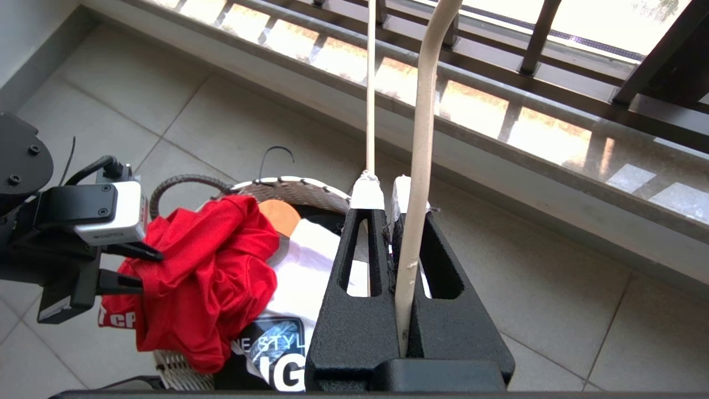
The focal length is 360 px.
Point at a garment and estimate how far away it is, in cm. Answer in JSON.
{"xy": [210, 286], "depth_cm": 39.3}
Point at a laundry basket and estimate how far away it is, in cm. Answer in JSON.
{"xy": [296, 190], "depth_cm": 53.8}
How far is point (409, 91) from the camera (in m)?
0.611
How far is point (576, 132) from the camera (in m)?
0.527
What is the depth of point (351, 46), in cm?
66.5
